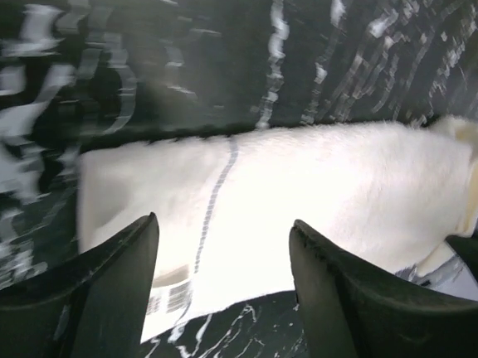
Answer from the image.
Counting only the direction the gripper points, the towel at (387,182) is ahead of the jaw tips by 9.1 centimeters.
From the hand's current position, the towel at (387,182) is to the right.
